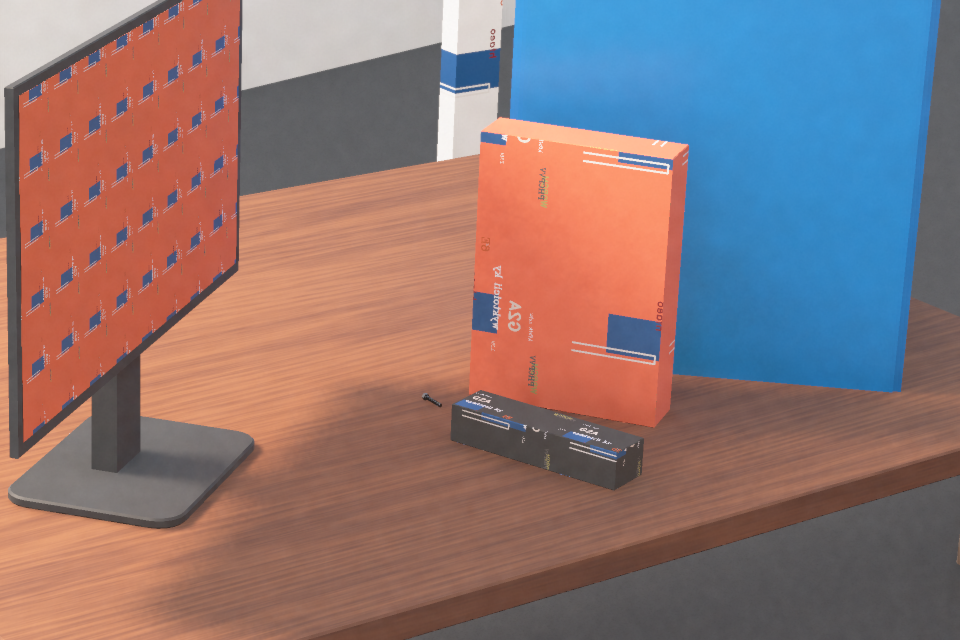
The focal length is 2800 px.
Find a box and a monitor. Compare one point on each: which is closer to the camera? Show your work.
Box: pixel (577, 269), depth: about 272.1 cm
Monitor: pixel (120, 255), depth: about 246.9 cm
Depths: 246.9 < 272.1
Closer to the camera: monitor
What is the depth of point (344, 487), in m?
2.58
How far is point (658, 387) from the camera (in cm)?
273.5
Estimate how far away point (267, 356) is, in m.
2.88
